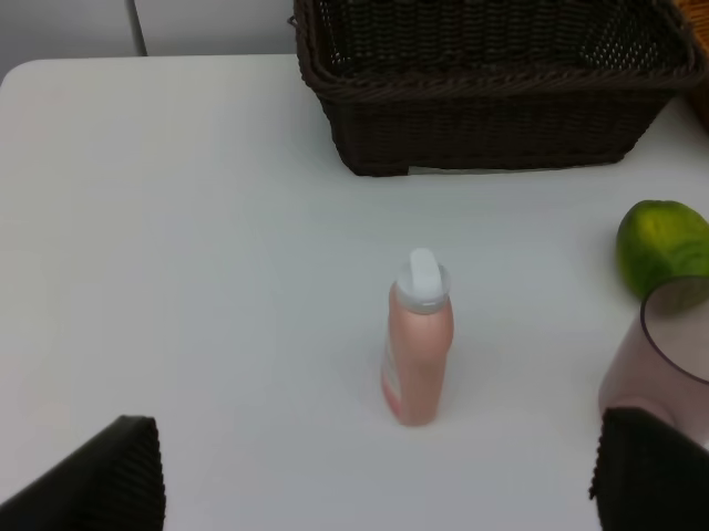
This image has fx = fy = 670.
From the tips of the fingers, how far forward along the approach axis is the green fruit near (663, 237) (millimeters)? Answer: The green fruit near (663, 237): 306 mm.
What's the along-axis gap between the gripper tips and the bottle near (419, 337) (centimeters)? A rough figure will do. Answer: Around 20 cm to go.
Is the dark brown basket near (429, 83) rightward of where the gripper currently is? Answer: Yes
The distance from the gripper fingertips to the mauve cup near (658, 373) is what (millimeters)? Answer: It's 255 mm.
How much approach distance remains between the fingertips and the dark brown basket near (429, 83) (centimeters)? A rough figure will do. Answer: About 36 cm along the axis.
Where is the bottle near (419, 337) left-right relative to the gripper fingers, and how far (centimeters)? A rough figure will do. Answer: About 3 cm right.
